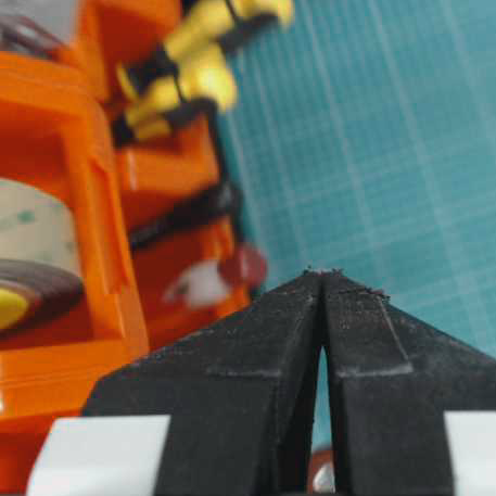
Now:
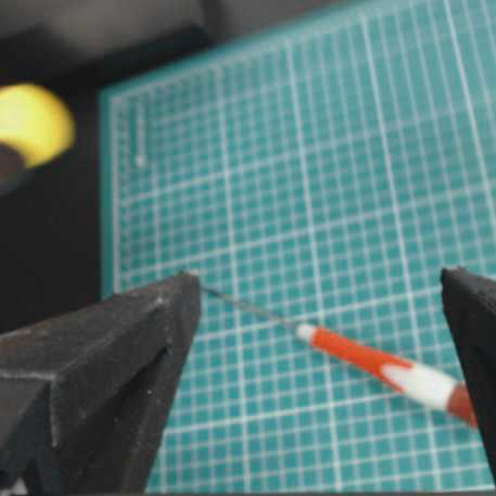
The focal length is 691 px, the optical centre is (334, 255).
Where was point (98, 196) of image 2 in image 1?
hidden
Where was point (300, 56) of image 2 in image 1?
out of view
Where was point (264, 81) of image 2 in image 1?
out of view
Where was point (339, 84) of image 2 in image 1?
out of view
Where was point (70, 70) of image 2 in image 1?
out of view
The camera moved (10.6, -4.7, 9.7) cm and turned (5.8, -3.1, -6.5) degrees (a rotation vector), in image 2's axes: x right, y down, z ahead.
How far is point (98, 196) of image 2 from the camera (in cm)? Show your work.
Same point in image 1: hidden, so can't triangulate
Depth by eye ≈ 46.4 cm
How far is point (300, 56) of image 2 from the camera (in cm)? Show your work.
Same point in image 1: out of view, so can't triangulate
Depth by eye ≈ 44.3 cm
